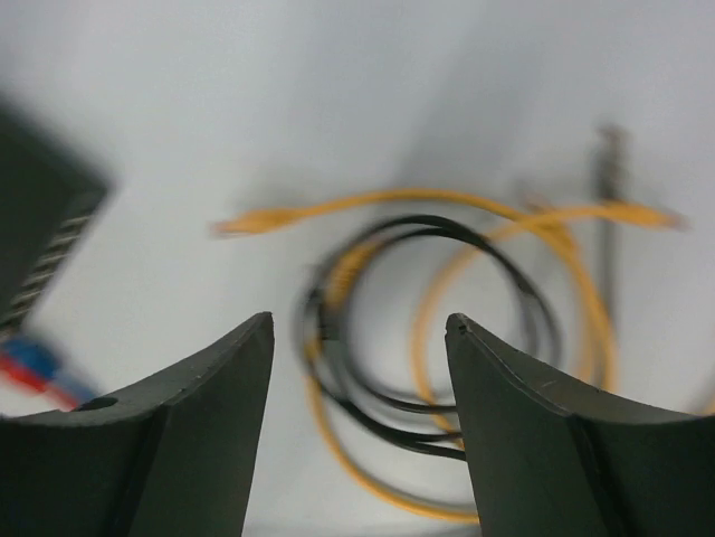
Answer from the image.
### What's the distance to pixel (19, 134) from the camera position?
About 24.3cm.

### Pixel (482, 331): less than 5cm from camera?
No.

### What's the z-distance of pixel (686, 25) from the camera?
About 22.1cm.

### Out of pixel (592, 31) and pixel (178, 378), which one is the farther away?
Pixel (592, 31).

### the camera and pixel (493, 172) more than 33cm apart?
No.

